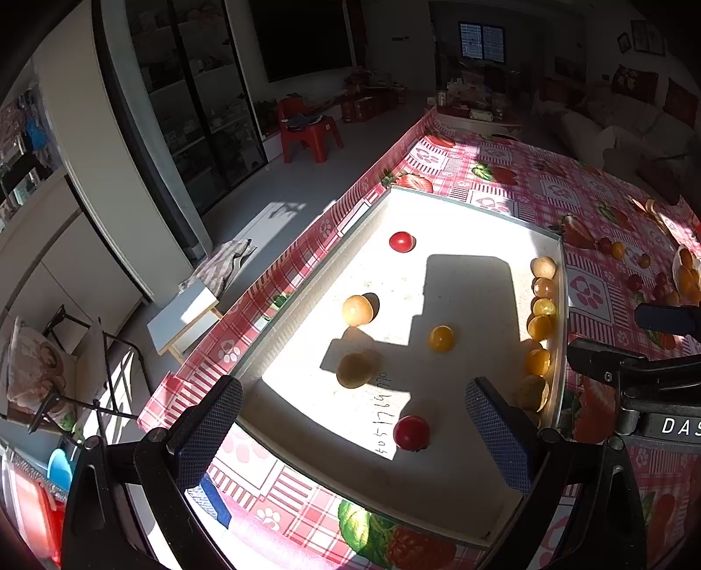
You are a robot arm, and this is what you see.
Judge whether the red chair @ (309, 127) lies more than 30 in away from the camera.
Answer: yes
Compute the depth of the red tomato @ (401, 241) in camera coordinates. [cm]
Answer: roughly 25.6 cm
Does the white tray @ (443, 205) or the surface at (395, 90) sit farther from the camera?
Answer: the surface at (395, 90)
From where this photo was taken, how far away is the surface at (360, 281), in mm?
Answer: roughly 246 mm
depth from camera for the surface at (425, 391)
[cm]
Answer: roughly 17.5 cm
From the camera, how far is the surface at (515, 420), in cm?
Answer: roughly 7.0 cm
